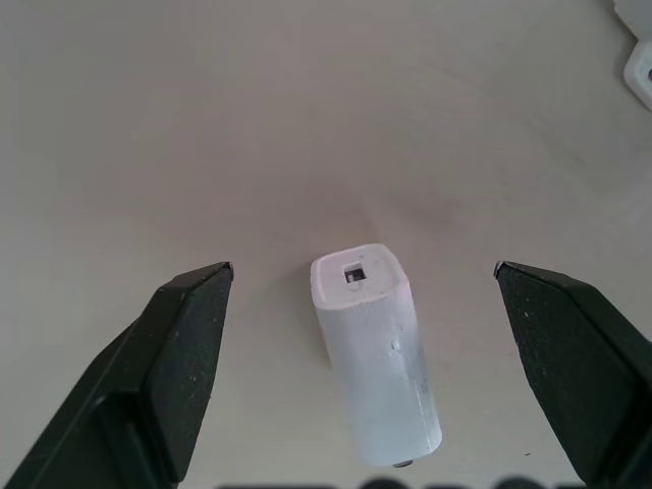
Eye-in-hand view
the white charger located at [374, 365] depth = 102 millimetres.
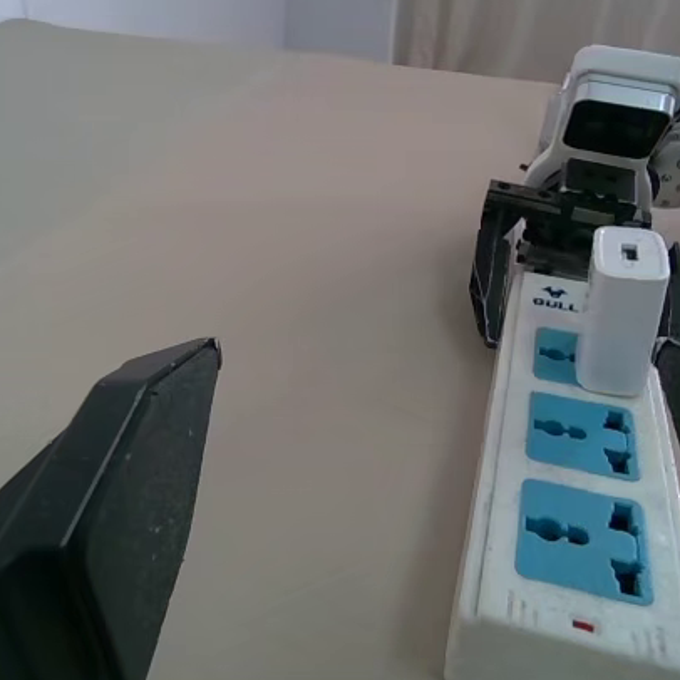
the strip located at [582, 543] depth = 176 millimetres.
